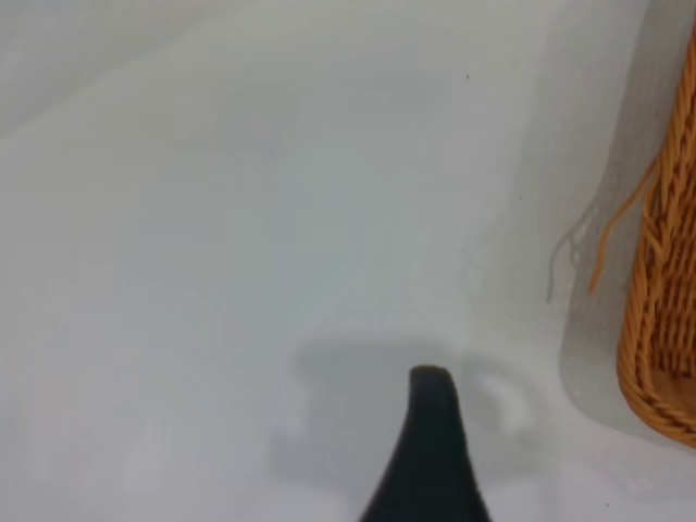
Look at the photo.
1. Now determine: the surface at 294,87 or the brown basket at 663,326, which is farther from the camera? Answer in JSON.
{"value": "surface at 294,87"}
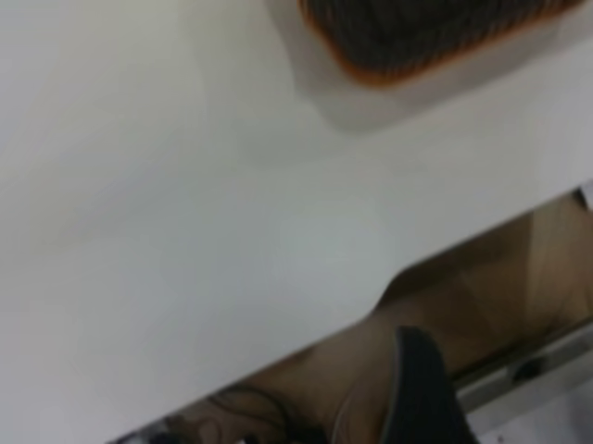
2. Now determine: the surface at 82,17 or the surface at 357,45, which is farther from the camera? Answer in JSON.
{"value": "surface at 82,17"}
